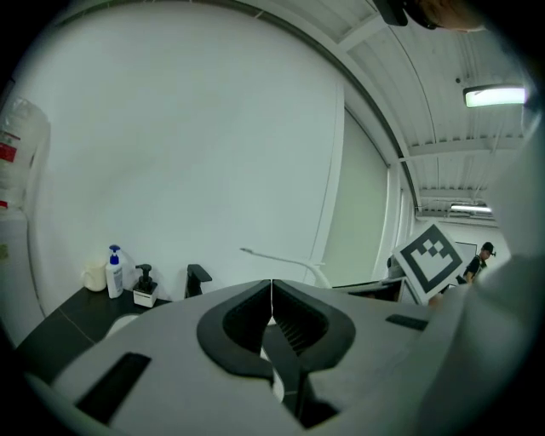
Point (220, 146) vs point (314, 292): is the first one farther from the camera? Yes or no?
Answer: yes
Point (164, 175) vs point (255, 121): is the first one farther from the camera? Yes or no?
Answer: no
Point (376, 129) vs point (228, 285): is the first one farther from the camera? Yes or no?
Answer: yes
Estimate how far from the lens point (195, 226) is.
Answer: 15.2 inches
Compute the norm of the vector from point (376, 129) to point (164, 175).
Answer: 79.2 inches
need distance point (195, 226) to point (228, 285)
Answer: 10.0 inches
